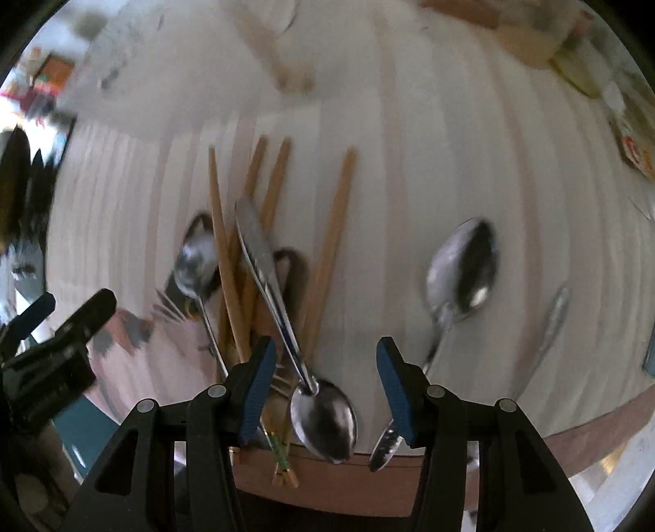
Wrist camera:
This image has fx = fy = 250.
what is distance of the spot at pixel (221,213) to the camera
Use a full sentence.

Measured from the camera, the spot at pixel (221,213) is 13.9 cm away.

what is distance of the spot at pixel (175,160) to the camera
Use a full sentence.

Measured from the camera, the spot at pixel (175,160) is 15.0 cm away.

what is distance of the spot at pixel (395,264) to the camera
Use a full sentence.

Measured from the camera, the spot at pixel (395,264) is 12.3 cm away.

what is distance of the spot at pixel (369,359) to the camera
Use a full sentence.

Measured from the camera, the spot at pixel (369,359) is 12.8 cm away.

